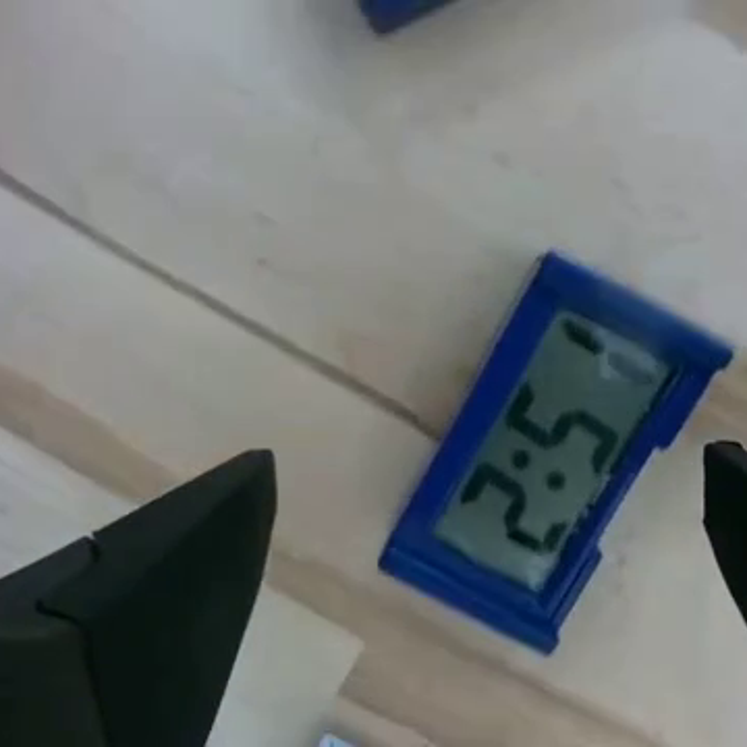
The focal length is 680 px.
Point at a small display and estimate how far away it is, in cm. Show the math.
Pixel: (538, 469)
Edges: (482, 563), (618, 337)
Apparent span = sqrt((618 - 482)^2 + (563 - 337)^2) = 264 px
Real span ≈ 4.8 cm
Distance = focal length * real span / apparent span = 680 * 4.8 / 264 = 12.4 cm
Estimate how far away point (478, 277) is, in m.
0.124
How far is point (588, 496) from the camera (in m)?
0.123
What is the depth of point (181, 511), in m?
0.081
